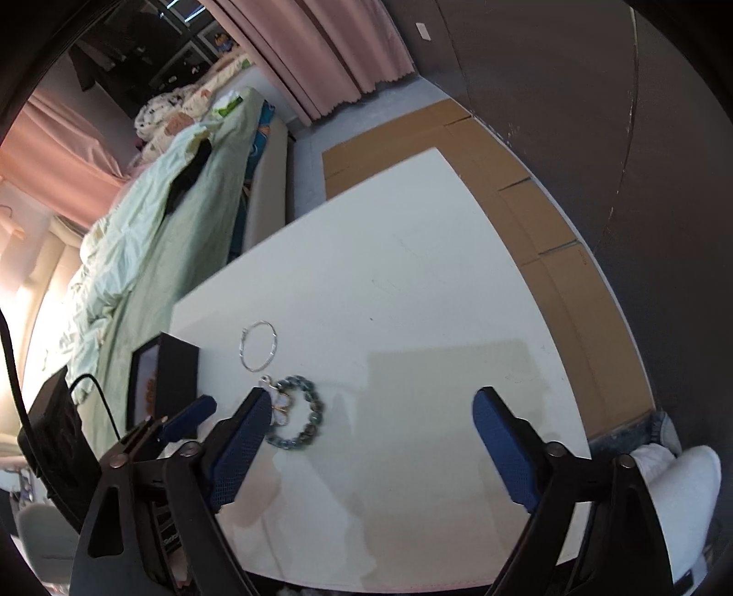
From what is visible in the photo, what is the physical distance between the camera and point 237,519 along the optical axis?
0.193 metres

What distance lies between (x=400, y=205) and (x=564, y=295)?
509 millimetres

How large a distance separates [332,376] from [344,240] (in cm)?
12.4

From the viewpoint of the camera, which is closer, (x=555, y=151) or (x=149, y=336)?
(x=149, y=336)

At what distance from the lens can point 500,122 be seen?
0.679 meters

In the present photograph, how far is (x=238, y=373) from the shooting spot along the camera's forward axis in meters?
0.254

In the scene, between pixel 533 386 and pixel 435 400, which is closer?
pixel 533 386

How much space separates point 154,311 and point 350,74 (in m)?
1.441

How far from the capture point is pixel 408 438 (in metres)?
0.167

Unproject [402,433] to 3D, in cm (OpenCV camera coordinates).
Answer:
(2.1, 7.6, 17.0)

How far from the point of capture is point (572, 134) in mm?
376

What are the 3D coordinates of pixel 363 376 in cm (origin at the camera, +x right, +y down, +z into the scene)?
(-0.5, 4.3, 19.7)

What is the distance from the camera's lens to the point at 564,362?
1.599 ft

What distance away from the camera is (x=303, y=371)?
0.222 m

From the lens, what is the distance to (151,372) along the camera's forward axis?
0.295 meters

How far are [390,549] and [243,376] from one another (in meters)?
0.201

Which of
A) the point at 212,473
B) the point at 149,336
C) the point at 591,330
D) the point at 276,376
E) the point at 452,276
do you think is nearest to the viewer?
the point at 212,473
